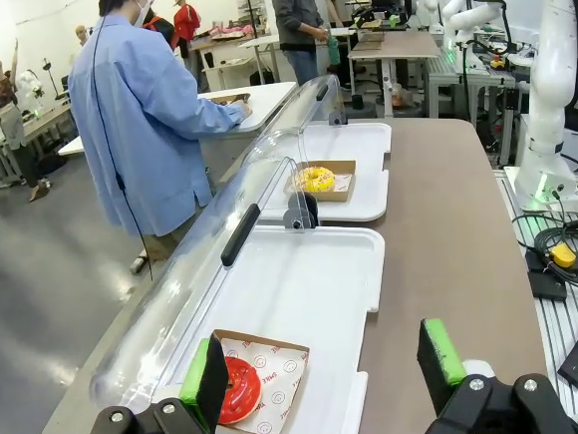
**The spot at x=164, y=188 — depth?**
Estimated at 37.7 in.

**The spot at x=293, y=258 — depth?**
Estimated at 24.7 in.

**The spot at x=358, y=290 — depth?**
Estimated at 22.1 in.

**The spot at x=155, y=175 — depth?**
Estimated at 36.5 in.

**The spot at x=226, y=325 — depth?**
Estimated at 20.0 in.

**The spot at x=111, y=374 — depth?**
Estimated at 12.5 in.

